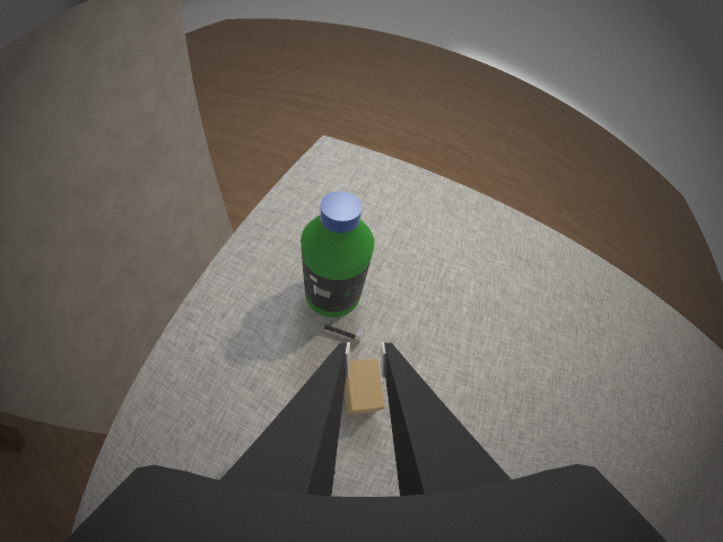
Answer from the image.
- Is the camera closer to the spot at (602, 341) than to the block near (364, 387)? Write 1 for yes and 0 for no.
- 0
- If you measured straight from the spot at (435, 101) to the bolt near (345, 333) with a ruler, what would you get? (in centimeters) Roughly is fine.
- about 230 centimeters
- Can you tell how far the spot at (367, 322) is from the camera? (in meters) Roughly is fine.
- about 0.30 meters
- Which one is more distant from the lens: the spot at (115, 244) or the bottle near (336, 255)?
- the spot at (115, 244)
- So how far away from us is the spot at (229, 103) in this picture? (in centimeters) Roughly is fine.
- about 166 centimeters
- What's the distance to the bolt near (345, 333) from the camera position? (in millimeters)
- about 284 millimeters
